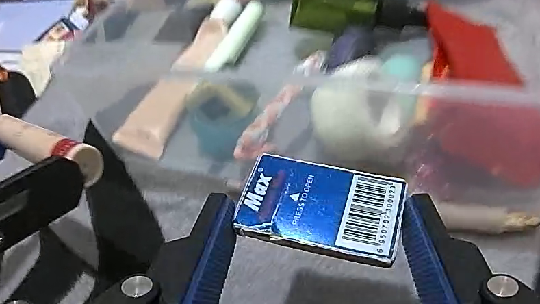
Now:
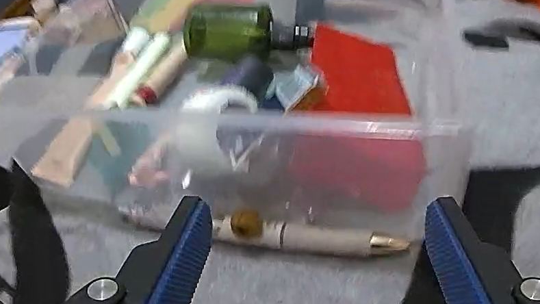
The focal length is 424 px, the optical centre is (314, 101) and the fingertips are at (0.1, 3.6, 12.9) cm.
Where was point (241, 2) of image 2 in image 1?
out of view
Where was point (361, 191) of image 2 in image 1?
[497, 167]
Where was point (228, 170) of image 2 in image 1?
[374, 143]
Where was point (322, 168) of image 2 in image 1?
[459, 144]
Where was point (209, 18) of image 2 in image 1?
out of view
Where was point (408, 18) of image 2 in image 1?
[506, 1]
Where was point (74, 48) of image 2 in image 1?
[146, 17]
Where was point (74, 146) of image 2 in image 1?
[163, 117]
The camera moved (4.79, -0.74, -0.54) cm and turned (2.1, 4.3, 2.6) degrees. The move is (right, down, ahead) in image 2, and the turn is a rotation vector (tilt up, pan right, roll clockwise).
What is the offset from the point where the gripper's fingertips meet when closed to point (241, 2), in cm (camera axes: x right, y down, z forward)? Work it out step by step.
Match in image 1: out of view, so can't triangulate
Estimated depth ≈ 28.8 cm
Right of the camera ≈ -5.1 cm
Down from the camera ≈ -6.9 cm
From the fingertips = (right, down, depth) - fingertips = (-5.1, -6.9, 28.8) - (0.1, 3.6, 12.9) = (-5.2, -10.5, 15.9) cm
Between the fingers? no
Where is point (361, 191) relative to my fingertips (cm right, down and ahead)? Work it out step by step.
Match in image 1: (497, 167)
Lens distortion: too large to triangulate
Estimated depth ≈ 15.5 cm
Right of the camera = (x - centre x) × depth / focal length = (361 - 314) × 15.5 / 424 = 1.7 cm
Down from the camera = (y - centre y) × depth / focal length = (191 - 101) × 15.5 / 424 = 3.3 cm
From the fingertips = (right, down, depth) - fingertips = (1.7, 3.3, 15.5) - (0.1, 3.6, 12.9) = (1.6, -0.3, 2.6) cm
Between the fingers? no
